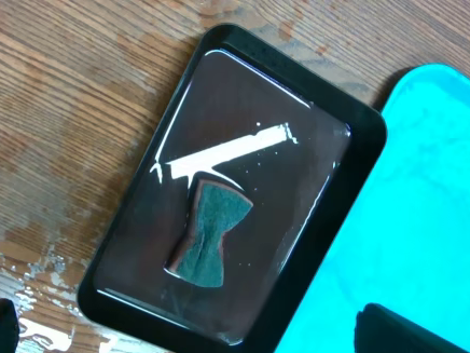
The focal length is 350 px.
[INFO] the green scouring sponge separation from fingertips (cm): 22
